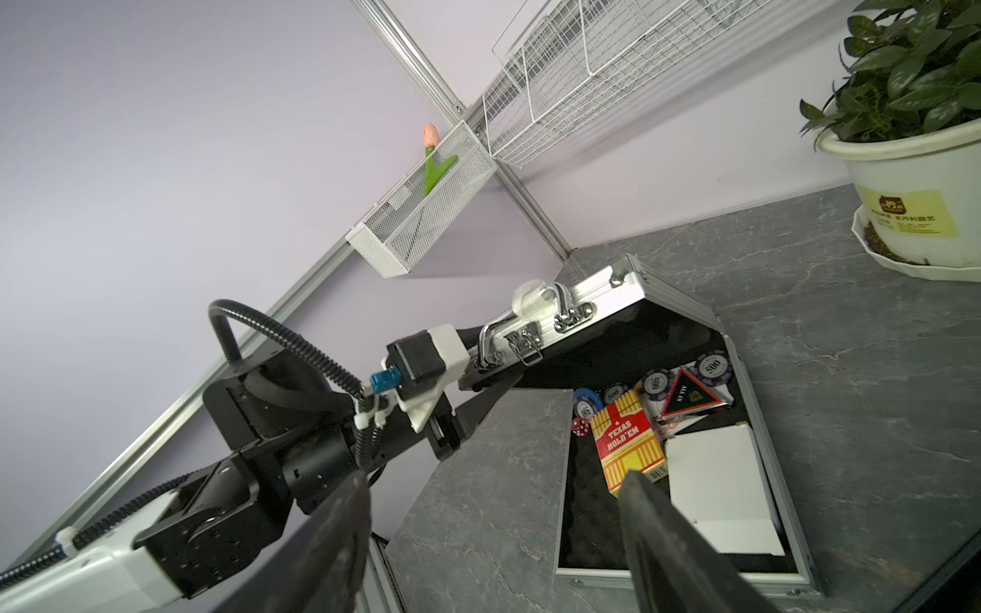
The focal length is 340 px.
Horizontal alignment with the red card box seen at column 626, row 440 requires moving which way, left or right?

right

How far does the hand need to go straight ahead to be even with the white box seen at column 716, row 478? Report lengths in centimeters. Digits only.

12

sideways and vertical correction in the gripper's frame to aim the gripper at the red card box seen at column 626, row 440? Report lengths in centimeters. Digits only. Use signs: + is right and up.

[+13, -18]

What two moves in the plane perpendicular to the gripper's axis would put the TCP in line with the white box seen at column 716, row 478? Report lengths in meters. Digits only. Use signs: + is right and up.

[+0.17, -0.14]

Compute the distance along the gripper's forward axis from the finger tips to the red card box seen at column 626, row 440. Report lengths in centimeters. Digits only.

18

